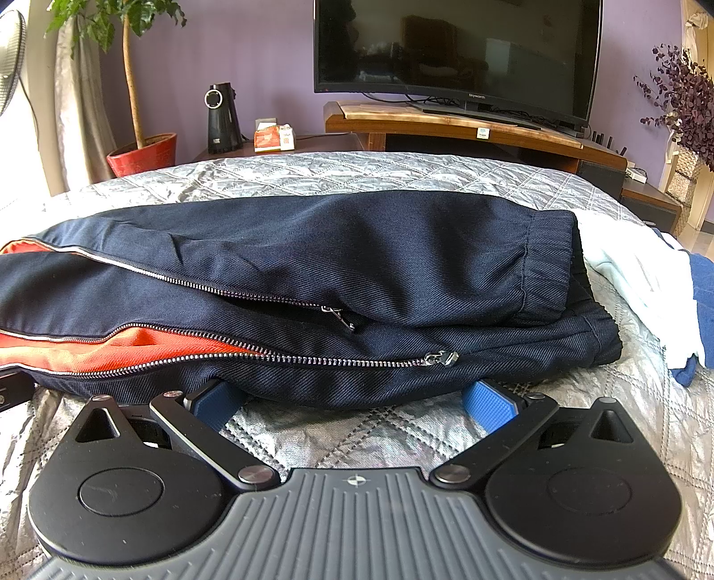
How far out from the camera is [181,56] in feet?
2.92

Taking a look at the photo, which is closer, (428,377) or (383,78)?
(428,377)

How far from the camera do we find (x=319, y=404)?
113 mm

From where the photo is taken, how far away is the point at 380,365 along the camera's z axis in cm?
11.6

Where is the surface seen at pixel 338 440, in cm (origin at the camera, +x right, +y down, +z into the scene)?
(-0.7, 5.4, 12.0)

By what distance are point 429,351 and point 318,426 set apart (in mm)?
52

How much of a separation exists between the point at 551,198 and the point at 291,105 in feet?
3.63

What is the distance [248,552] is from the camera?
3.6cm

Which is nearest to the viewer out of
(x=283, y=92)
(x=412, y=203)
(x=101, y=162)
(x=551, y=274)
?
(x=551, y=274)

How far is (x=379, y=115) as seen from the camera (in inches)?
31.20

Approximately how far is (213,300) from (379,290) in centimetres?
6.3

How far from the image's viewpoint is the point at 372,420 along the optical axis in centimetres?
12.7

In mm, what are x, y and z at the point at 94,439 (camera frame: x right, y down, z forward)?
(-66, 35, 59)

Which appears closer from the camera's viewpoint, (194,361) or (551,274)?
(194,361)

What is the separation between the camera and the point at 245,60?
968 mm

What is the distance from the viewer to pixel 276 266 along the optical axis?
123mm

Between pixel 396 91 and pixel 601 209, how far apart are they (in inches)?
31.16

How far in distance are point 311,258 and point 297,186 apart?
230mm

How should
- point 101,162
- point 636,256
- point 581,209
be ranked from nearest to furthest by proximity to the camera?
1. point 636,256
2. point 581,209
3. point 101,162

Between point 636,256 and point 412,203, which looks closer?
point 412,203

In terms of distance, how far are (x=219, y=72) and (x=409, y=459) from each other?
137.5 cm

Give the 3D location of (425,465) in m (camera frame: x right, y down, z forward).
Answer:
(0.025, 0.061, 0.112)

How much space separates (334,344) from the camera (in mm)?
121
